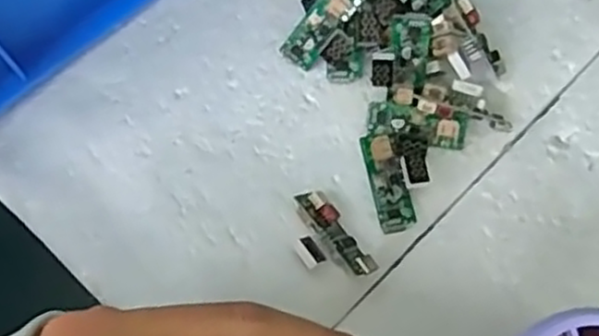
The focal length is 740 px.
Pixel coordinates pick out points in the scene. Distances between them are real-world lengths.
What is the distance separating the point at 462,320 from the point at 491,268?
0.024 meters

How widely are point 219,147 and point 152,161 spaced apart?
27 mm

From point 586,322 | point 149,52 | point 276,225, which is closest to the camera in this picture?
point 586,322

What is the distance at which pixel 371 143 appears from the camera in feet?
0.956

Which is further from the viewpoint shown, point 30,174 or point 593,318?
point 30,174

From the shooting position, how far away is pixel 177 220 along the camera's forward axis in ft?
0.939

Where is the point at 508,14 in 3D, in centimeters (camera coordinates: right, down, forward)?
(8.8, -6.4, 31.8)

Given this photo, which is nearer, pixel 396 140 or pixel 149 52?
pixel 396 140

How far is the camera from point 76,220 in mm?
294

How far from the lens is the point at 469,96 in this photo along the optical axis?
29.7 cm

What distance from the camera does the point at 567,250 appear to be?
0.918 feet

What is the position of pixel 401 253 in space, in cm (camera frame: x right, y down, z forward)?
(4.0, 3.3, 28.3)

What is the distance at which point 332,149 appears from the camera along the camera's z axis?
299mm

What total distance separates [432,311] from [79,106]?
166 millimetres

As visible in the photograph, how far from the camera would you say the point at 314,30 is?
30.4 centimetres

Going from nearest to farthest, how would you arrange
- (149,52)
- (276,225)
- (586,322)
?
(586,322) < (276,225) < (149,52)

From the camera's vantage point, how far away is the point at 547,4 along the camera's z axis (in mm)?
322

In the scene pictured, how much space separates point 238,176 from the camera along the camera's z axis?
0.970 ft

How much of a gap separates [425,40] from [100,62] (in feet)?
0.444

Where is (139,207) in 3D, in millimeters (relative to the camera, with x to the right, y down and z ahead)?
(-62, 16, 291)

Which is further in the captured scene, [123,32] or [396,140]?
[123,32]

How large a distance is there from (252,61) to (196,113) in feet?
0.108

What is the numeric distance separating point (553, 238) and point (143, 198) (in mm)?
160
